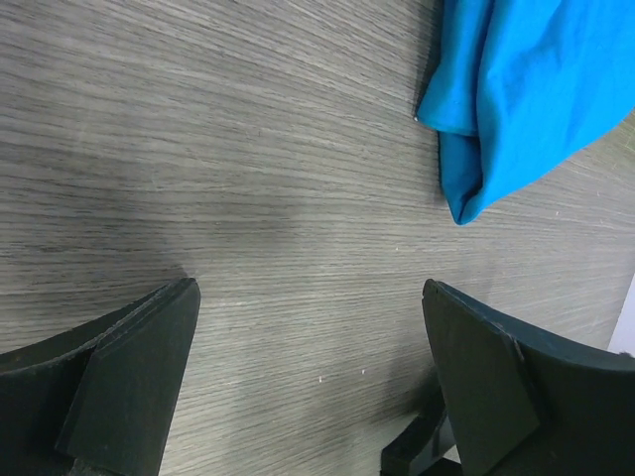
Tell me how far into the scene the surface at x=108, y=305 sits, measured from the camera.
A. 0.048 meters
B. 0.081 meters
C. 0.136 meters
C.

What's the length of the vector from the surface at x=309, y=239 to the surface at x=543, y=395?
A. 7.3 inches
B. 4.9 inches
B.

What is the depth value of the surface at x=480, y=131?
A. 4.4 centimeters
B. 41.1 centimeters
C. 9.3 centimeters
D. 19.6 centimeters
D.

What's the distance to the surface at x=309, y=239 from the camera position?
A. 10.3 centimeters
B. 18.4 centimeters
B.

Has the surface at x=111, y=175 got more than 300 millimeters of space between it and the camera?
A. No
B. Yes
A.

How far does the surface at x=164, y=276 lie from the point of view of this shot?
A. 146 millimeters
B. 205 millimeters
A.

